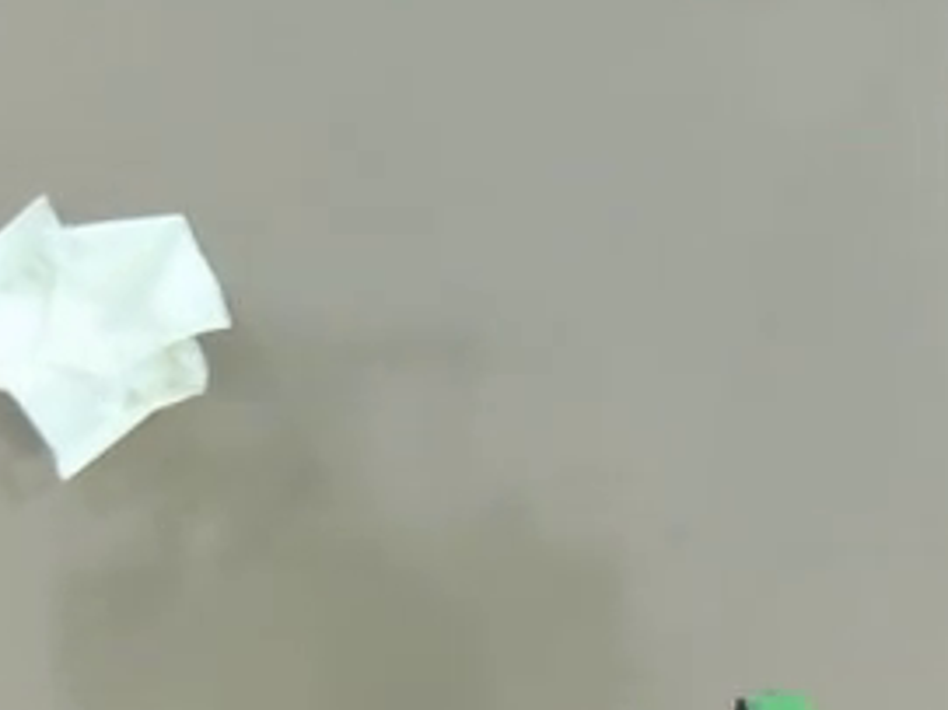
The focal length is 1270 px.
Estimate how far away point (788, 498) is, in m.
0.381
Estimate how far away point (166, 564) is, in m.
0.371
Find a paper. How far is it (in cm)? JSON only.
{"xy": [78, 320], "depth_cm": 35.3}
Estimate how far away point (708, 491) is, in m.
0.380
